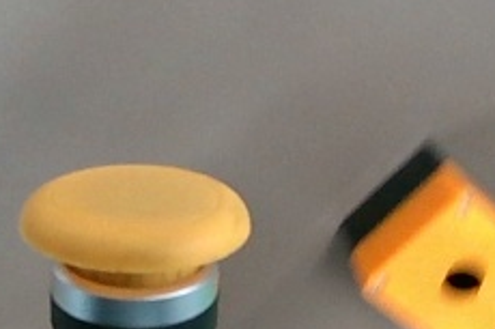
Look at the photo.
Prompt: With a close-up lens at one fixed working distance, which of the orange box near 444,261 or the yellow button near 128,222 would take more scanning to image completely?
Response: The orange box.

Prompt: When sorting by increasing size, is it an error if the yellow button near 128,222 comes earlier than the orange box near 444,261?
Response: No.

